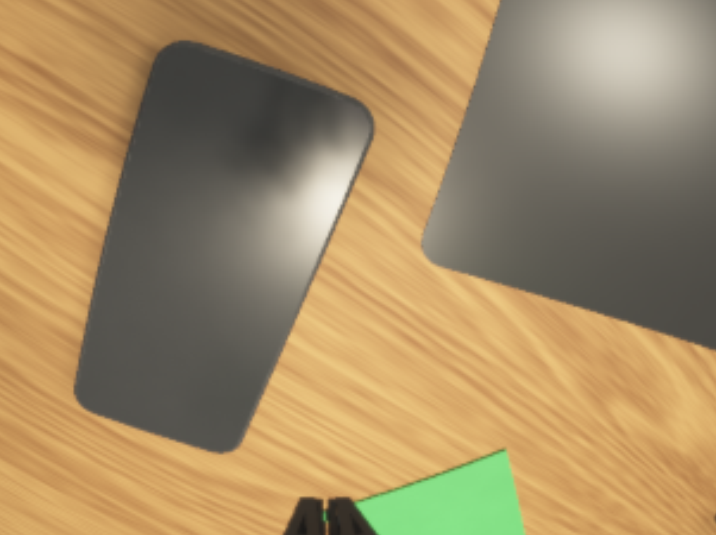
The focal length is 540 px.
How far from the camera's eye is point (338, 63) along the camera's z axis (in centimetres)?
16.9

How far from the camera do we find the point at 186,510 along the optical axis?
240 millimetres

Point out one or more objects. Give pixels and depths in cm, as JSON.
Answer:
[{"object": "phone", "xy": [215, 241], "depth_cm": 17.9}, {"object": "tile", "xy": [450, 519], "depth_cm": 25.8}]

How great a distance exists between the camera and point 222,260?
0.182m

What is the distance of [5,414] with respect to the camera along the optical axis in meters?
0.208

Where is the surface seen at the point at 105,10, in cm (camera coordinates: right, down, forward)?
(-8.0, -8.7, 15.1)

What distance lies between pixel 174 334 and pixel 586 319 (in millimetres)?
169

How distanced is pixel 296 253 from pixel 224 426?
3.24 inches

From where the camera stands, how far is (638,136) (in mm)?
190

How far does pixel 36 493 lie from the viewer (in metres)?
0.229

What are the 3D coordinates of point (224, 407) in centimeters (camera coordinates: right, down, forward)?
(-5.3, 5.6, 20.7)

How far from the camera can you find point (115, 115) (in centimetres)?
16.5

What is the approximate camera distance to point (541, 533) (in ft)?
0.909
